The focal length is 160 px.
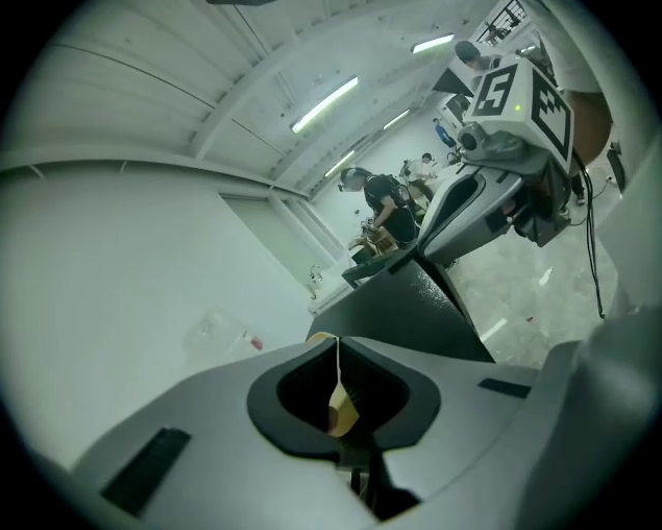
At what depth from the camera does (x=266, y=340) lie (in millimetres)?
879

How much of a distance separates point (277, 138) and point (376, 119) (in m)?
3.115

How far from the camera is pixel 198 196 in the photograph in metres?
1.112

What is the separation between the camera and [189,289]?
66.5 centimetres

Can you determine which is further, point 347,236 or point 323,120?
point 347,236

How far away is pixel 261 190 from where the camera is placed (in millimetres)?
2430

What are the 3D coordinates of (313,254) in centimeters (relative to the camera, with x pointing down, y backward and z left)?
(-21.7, -308.9, 35.1)

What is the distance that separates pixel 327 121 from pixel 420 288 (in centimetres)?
328.6

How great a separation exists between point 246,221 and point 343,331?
197.7cm

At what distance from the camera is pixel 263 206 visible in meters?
2.587

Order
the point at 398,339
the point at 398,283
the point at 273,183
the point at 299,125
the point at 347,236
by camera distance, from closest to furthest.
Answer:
the point at 398,339 < the point at 398,283 < the point at 299,125 < the point at 273,183 < the point at 347,236

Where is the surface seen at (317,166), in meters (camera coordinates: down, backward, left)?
(-2.697, -3.869, 0.376)

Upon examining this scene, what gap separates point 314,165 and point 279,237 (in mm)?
2742

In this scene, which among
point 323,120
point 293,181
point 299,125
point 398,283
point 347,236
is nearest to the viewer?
point 398,283

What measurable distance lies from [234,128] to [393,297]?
221.1cm

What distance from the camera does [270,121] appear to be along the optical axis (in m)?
1.540

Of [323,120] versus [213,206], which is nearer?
[213,206]

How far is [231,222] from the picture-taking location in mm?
1336

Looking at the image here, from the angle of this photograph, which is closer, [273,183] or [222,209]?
[222,209]

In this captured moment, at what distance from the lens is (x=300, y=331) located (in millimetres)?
1179

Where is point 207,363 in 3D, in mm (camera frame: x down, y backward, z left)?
(365, -439, 454)

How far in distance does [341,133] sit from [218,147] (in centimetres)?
297.2

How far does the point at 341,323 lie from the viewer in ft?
1.181
